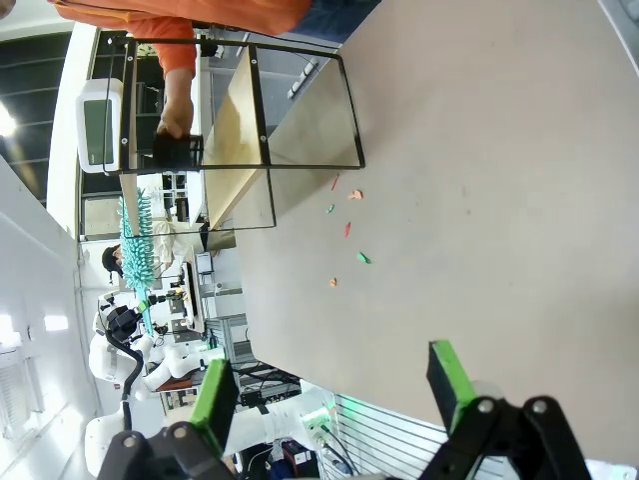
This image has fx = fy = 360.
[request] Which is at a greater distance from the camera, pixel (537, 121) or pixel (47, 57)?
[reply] pixel (47, 57)
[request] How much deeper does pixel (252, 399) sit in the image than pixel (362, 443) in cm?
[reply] 157.2 cm
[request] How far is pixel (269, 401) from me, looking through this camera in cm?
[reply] 245.6 cm
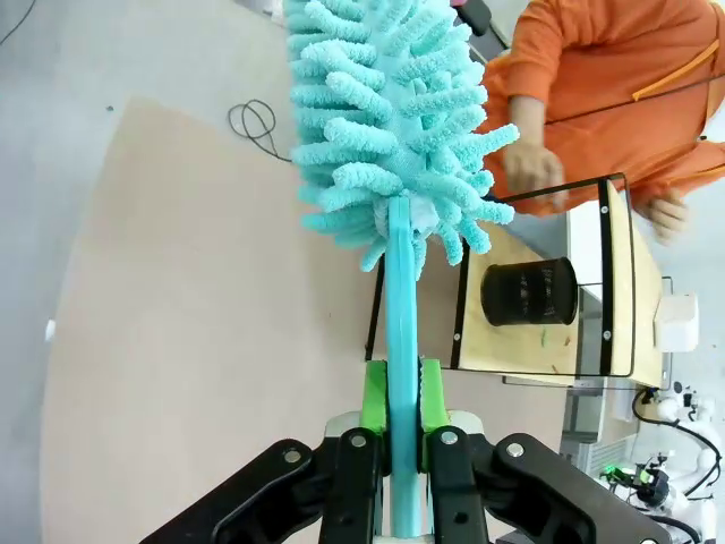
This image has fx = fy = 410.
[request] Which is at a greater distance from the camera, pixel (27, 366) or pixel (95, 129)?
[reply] pixel (95, 129)
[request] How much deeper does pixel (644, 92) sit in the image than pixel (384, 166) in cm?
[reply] 43.0 cm
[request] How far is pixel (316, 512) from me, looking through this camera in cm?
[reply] 10.0 cm
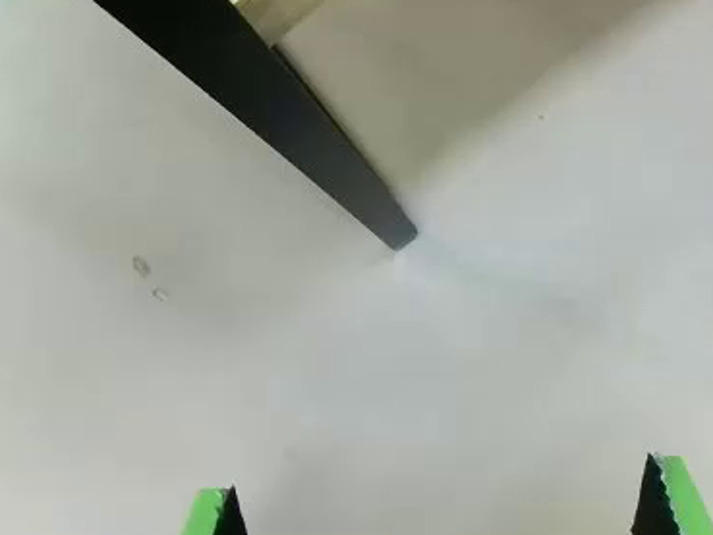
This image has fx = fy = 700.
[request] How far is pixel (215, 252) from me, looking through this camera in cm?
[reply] 25.8 cm
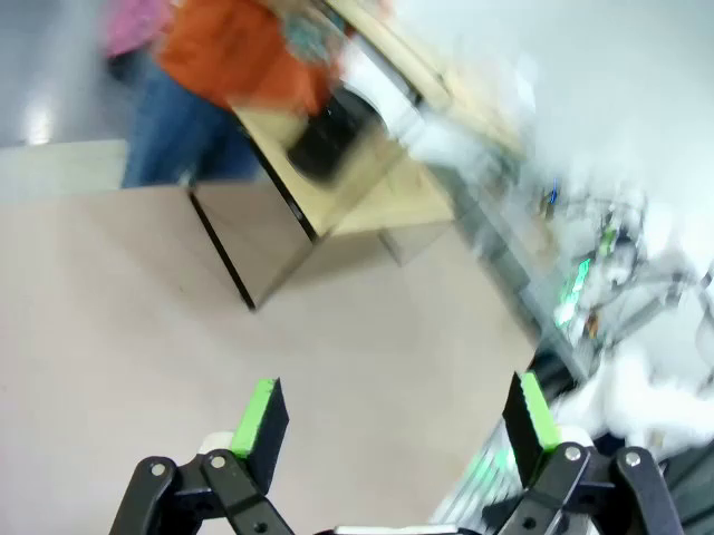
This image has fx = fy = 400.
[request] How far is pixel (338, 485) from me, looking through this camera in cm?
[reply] 44.4 cm
